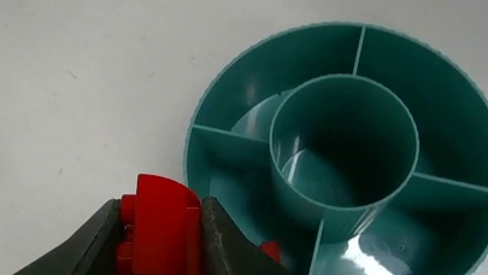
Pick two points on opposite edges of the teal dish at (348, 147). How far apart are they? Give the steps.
True span ≈ 14.8 cm
Opposite edges: (230, 64), (487, 251)
Span in pixels = √((487 − 230)² + (251 − 64)²) = 318 px
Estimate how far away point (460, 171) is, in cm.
24.8
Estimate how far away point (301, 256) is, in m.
0.267
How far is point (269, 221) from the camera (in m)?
0.286
